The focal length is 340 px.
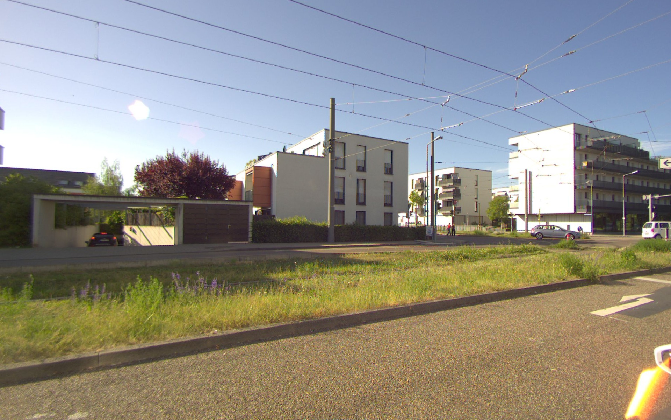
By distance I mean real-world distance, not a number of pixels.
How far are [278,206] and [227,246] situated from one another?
911 centimetres

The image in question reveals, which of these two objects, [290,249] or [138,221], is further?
[138,221]

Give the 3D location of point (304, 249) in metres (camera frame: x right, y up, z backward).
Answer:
(-1.66, -1.71, -16.81)

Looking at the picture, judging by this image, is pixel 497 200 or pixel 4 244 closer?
pixel 4 244

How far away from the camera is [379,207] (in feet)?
106

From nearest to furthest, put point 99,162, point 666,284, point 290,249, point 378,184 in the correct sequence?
point 666,284
point 290,249
point 378,184
point 99,162

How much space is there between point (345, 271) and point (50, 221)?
19192 mm

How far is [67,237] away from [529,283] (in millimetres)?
27289

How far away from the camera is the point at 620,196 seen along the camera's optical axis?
6008 centimetres

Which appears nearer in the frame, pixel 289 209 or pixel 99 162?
pixel 289 209

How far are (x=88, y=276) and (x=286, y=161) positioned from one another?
19700mm

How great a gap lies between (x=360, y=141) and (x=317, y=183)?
5888 millimetres

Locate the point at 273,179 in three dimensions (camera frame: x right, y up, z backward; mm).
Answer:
(-5133, 2512, -27134)

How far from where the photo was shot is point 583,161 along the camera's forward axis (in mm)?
51653

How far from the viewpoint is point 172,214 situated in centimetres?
2318

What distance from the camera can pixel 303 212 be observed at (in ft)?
92.0

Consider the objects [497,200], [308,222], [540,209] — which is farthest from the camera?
[497,200]

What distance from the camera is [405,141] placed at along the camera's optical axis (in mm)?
34106

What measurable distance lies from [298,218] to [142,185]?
1623cm

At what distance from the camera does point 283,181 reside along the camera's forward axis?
89.1 ft

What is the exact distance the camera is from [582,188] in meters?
54.5

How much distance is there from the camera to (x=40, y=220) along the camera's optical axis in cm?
1754

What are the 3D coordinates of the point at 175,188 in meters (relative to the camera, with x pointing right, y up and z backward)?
(-12.66, 1.84, -26.80)
